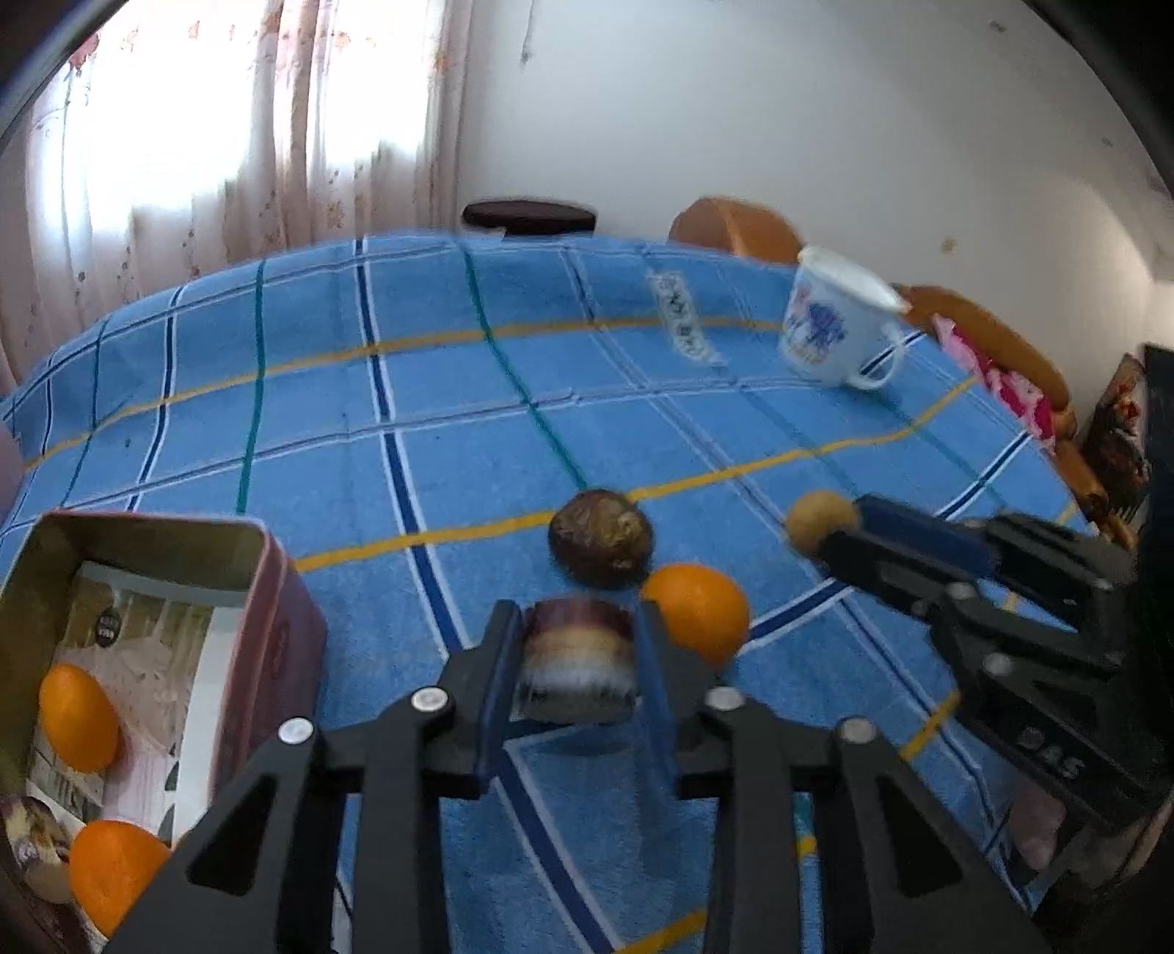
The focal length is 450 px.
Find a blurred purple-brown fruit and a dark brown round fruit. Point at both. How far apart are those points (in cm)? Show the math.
Blurred purple-brown fruit: pixel (577, 661), depth ≈ 11.1 cm
Dark brown round fruit: pixel (600, 540), depth ≈ 15.5 cm
Difference across the image ≈ 2.9 cm
Depth difference = 15.5 − 11.1 = 4.4 cm
Straight-line distance = √(difference across the image² + depth difference²) = √(2.9² + 4.4²) = 5.3 cm
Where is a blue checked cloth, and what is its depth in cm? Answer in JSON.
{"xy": [441, 382], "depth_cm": 24.5}
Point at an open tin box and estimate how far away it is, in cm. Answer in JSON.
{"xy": [279, 588], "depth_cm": 10.3}
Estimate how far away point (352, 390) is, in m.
0.231
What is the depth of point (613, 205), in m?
1.974
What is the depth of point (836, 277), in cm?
29.0
